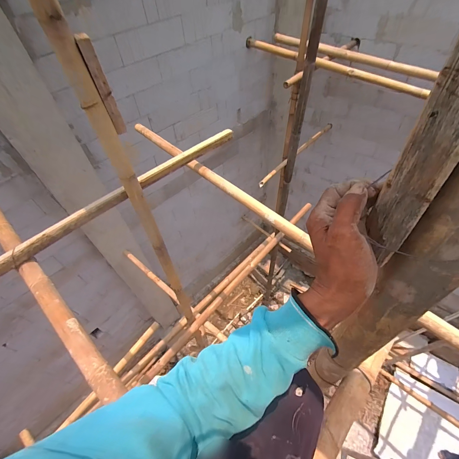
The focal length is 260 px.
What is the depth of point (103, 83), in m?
0.779
